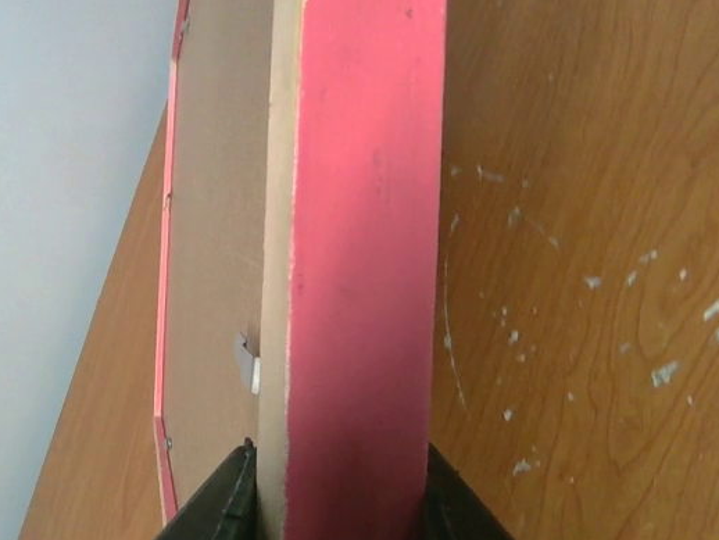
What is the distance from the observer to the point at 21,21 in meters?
0.54

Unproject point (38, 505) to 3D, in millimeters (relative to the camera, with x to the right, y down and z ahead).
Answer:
(-381, 281, 612)

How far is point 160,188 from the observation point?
1.968 feet

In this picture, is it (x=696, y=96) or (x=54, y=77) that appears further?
(x=54, y=77)

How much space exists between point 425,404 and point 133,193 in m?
0.68

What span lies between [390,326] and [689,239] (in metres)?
0.24

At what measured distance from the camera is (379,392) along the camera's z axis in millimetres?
69

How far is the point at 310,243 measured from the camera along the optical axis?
0.217 ft

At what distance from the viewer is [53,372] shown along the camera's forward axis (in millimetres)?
646

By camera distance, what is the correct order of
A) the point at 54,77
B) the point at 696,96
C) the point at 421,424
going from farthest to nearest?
the point at 54,77, the point at 696,96, the point at 421,424

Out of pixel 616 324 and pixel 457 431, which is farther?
pixel 457 431

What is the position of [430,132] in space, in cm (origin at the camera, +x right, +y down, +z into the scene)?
(0.9, -1.8, 7.2)

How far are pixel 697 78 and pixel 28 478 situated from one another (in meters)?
0.78

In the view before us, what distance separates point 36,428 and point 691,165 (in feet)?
2.36

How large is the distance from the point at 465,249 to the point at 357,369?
0.27m

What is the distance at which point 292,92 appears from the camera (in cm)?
6.7

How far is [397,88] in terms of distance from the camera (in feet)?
0.23

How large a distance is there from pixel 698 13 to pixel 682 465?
8.48 inches

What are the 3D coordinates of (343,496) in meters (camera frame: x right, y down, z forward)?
(-0.002, 0.028, 0.067)

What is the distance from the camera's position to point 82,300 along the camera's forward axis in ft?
2.15

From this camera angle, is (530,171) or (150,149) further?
(150,149)

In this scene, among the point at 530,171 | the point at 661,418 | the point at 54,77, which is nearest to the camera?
the point at 661,418

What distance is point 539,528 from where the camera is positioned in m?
0.26
